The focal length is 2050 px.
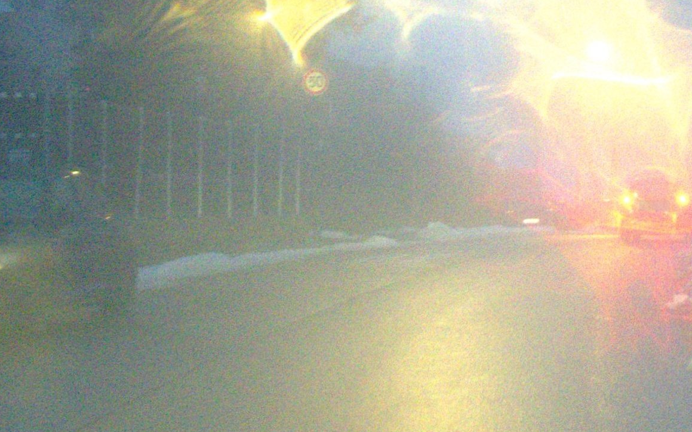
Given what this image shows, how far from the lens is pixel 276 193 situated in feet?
136

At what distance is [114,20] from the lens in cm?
4346

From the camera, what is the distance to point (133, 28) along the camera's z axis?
43187 millimetres

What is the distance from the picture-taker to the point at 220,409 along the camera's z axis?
40.7ft

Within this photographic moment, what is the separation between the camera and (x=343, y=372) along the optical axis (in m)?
14.4

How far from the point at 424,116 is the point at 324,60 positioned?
20160 mm

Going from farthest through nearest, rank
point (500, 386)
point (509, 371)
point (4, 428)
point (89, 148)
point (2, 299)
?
point (89, 148), point (2, 299), point (509, 371), point (500, 386), point (4, 428)

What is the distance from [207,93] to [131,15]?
2362 mm

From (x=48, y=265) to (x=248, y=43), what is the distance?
86.1 feet

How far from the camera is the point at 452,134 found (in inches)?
2554

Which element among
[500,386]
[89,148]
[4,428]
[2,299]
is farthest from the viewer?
[89,148]

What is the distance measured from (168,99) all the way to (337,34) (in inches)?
174

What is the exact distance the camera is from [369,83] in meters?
44.8

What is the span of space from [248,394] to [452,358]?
279 cm

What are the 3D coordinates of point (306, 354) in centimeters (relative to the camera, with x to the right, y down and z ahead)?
(-31, 108, 1609)

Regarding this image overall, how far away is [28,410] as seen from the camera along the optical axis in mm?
12403

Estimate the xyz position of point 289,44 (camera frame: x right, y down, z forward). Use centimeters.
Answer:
(-125, -380, 4556)

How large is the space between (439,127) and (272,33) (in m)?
22.7

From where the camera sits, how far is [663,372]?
14.5 m

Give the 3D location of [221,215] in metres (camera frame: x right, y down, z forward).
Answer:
(-2.28, 0.00, 37.69)

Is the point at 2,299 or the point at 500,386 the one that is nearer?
the point at 500,386

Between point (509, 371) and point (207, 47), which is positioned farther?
point (207, 47)
